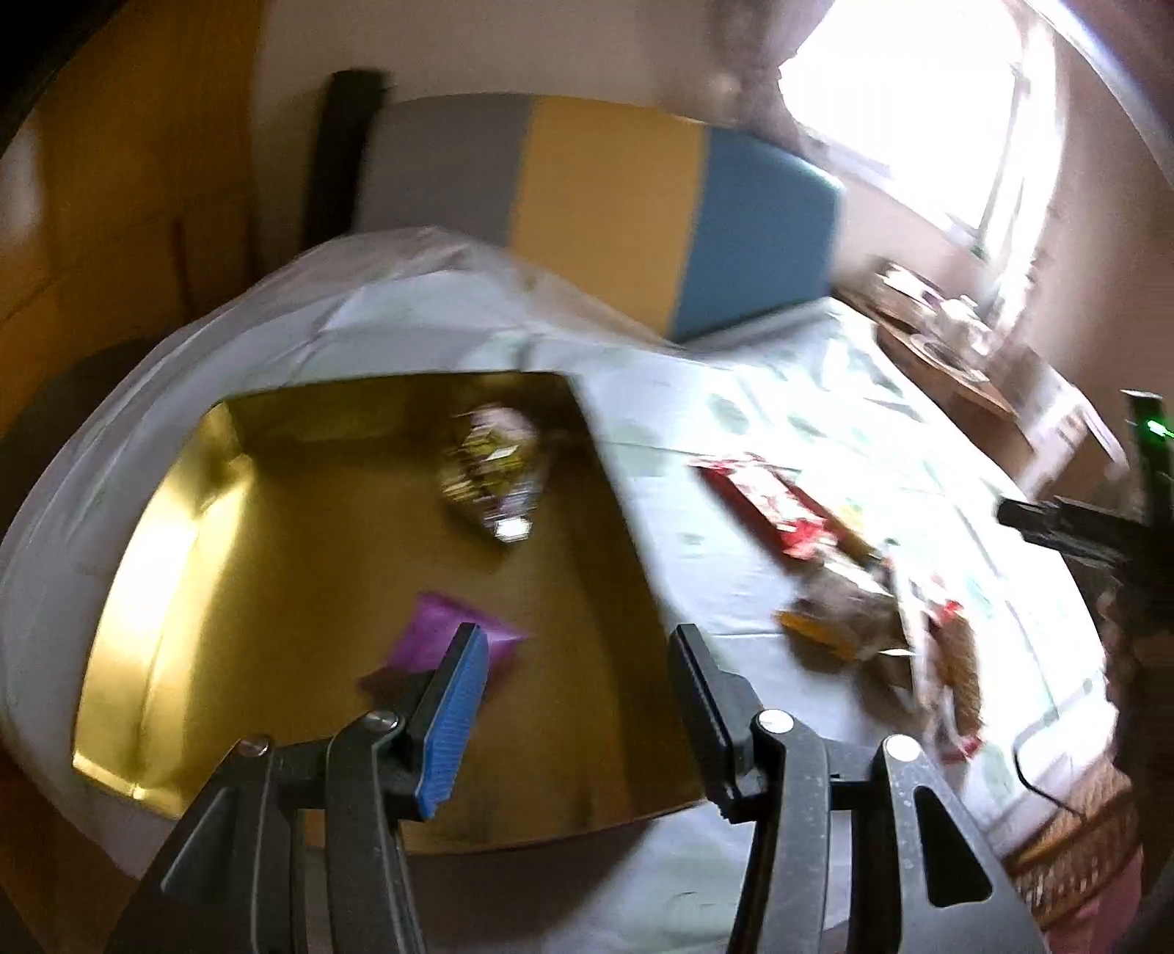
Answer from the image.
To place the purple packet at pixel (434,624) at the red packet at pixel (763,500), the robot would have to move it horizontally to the right in the image.
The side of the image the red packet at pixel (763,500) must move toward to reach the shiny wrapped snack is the left.
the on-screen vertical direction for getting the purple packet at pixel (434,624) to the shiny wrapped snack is up
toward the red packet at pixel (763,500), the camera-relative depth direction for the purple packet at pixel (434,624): farther
